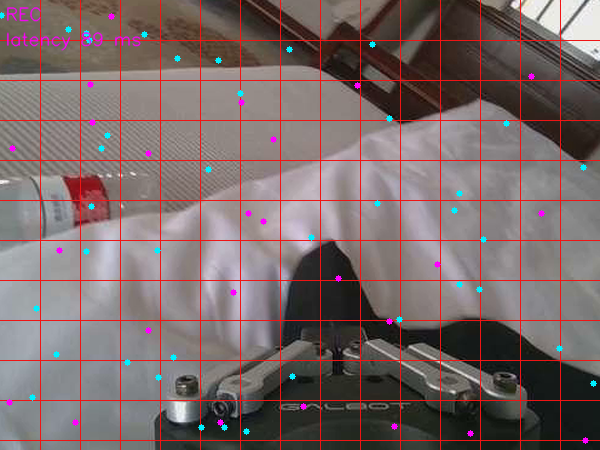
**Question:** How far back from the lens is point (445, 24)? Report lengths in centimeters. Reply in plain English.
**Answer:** Around 275.3 centimetres.

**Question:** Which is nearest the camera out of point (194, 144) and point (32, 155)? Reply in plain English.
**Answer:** Point (32, 155), I think.

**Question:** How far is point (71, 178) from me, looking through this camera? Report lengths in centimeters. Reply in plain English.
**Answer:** Looks like 42.2 centimetres.

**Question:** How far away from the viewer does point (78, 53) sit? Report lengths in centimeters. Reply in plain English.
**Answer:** Somewhere near 175.5 centimetres.

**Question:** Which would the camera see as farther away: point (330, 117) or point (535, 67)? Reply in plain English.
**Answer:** Point (535, 67) is the more distant one.

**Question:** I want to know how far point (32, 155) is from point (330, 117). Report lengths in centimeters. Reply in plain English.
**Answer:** 74.7 centimetres or so.

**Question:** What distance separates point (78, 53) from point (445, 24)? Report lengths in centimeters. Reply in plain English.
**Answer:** Around 201.2 centimetres, point to point.

